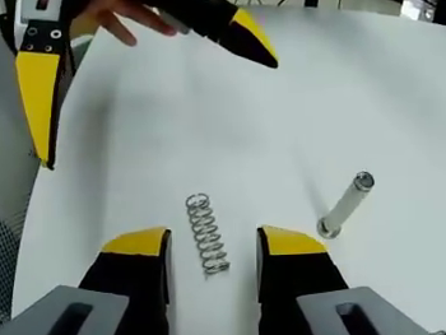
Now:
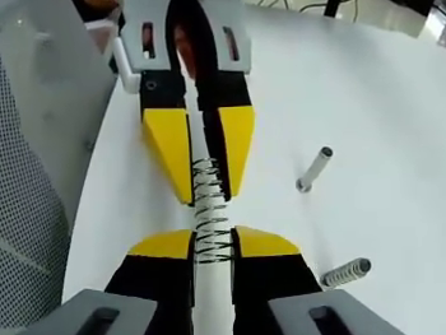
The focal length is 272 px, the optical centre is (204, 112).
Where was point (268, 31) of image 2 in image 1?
hidden
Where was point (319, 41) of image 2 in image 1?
[304, 31]
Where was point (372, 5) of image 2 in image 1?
[346, 1]
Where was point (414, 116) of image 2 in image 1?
[431, 97]
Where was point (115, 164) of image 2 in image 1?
[59, 219]
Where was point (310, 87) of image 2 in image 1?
[307, 82]
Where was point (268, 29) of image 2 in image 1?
hidden
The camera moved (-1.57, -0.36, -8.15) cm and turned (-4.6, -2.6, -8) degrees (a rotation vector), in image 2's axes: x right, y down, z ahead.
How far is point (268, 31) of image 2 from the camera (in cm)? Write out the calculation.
In image 1: hidden, so can't triangulate
Estimated depth ≈ 47.1 cm
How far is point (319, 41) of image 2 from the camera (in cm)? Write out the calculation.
In image 1: (304, 31)
Lens distortion: too large to triangulate
Estimated depth ≈ 46.6 cm
